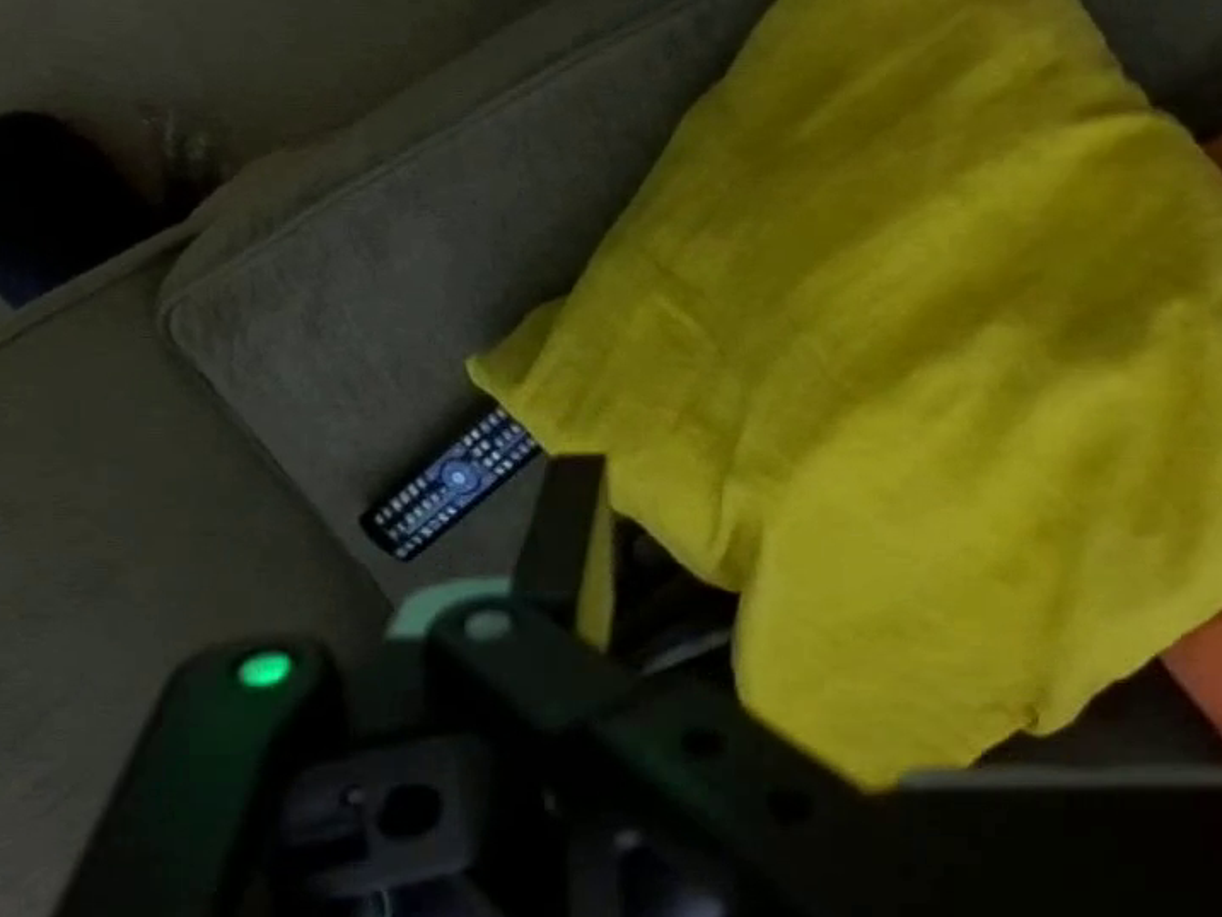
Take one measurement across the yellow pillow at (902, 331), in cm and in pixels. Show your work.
Real span ≈ 37.3 cm
Endpoints: (700, 97), (1171, 642)
Span in pixels = √((1171 − 700)² + (642 − 97)²) = 720 px
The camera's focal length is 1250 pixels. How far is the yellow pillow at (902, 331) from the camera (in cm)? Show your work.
Depth = focal length × real span / span in pixels = 1250 × 37.3 / 720 = 64.8 cm
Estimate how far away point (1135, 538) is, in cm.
59.9
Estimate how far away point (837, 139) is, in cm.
62.5
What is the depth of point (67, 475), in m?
0.80
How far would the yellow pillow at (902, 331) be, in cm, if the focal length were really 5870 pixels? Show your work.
Depth = focal length × real span / span in pixels = 5870 × 37.3 / 720 = 304.1 cm
